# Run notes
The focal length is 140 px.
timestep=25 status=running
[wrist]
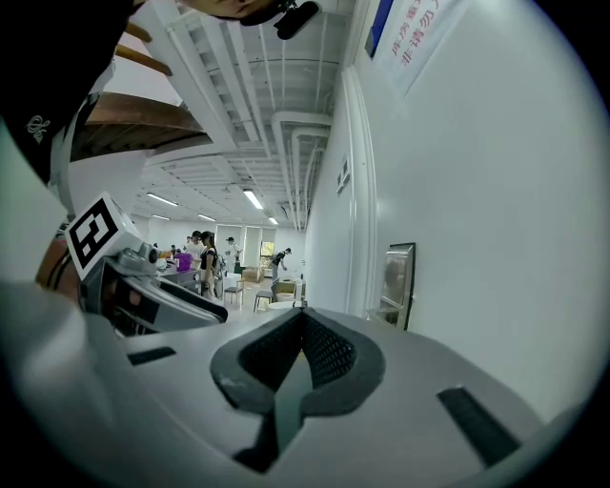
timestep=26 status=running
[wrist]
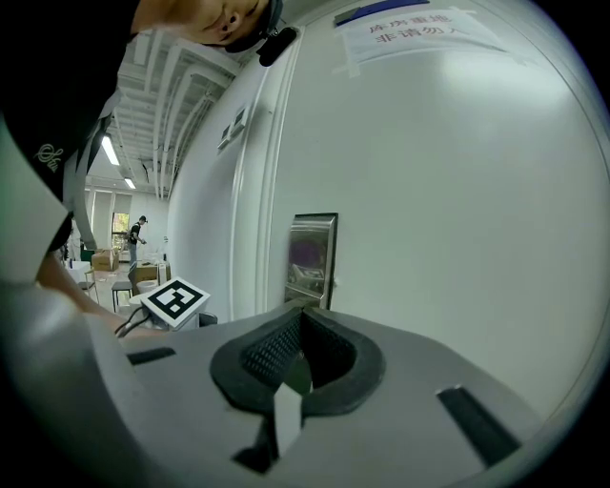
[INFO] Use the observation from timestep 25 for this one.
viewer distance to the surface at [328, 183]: 1.1 m
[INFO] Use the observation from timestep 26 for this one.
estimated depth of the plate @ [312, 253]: 0.2 m
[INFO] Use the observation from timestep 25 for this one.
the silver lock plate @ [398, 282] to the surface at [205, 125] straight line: 1.9 m
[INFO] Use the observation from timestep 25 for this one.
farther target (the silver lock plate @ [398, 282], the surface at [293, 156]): the surface at [293, 156]
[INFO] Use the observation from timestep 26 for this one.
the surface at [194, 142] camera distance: 1.1 m
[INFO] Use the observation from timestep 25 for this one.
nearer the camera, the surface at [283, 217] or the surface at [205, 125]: the surface at [205, 125]
